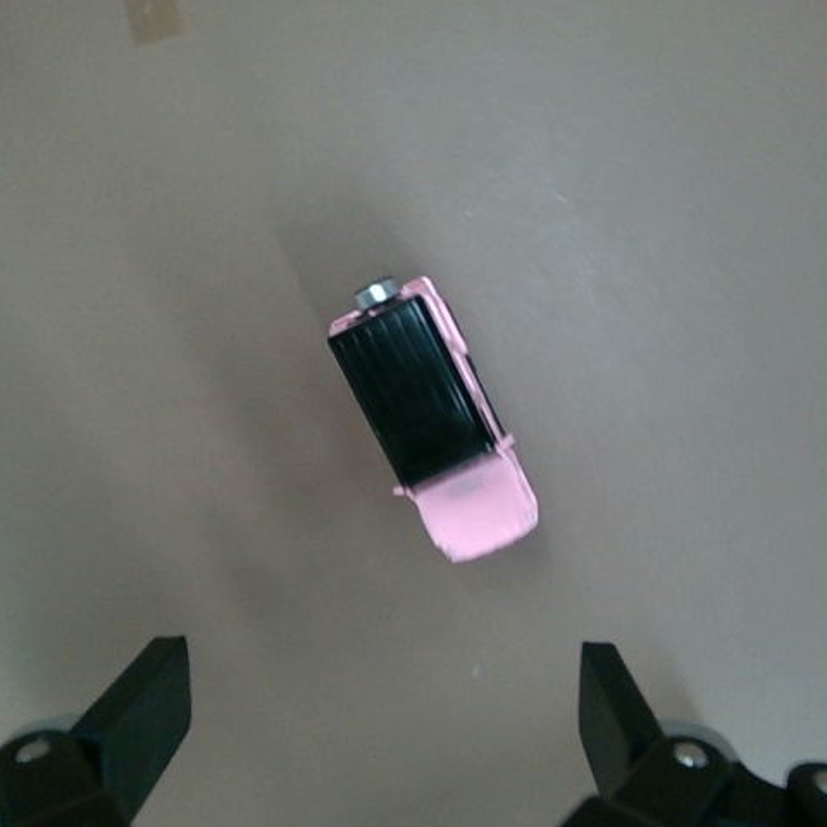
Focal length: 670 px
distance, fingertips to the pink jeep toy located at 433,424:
11.3 centimetres
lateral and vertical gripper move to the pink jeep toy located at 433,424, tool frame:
1.1 centimetres right / 4.5 centimetres up
